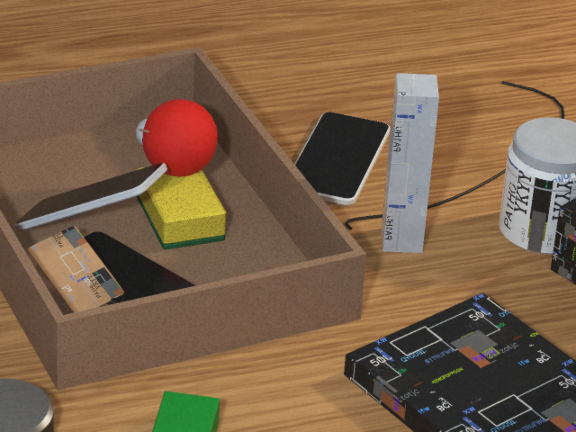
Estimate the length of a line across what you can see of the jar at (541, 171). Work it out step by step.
Physical span ~ 13.3 cm
Endpoints: (531, 251), (549, 117)
Span in pixels = sqrt((549 - 531)**2 + (251 - 117)**2) = 135 px
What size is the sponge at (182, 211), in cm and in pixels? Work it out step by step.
Physical span ~ 7.0 cm
Endpoints: (152, 227), (216, 195)
Span in pixels = sqrt((216 - 152)**2 + (227 - 195)**2) = 72 px
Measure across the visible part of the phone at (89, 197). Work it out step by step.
Physical span ~ 15.1 cm
Endpoints: (19, 219), (162, 175)
Span in pixels = sqrt((162 - 19)**2 + (219 - 175)**2) = 150 px
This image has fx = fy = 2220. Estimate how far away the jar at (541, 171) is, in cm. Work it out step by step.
Depth = focal length * physical span / span in pixels = 2220 * 13.3 / 135 = 218.7 cm
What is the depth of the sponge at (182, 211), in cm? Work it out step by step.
Depth = focal length * physical span / span in pixels = 2220 * 7.0 / 72 = 215.8 cm
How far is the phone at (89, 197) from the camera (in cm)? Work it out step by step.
Depth = focal length * physical span / span in pixels = 2220 * 15.1 / 150 = 223.5 cm
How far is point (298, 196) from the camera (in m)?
2.139
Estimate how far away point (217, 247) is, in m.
2.158
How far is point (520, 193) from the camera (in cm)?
215.3
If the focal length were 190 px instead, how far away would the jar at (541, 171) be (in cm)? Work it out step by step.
Depth = focal length * physical span / span in pixels = 190 * 13.3 / 135 = 18.7 cm
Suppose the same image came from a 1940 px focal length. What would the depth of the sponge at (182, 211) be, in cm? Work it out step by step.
Depth = focal length * physical span / span in pixels = 1940 * 7.0 / 72 = 188.6 cm
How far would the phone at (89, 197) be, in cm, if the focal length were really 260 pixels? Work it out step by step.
Depth = focal length * physical span / span in pixels = 260 * 15.1 / 150 = 26.2 cm
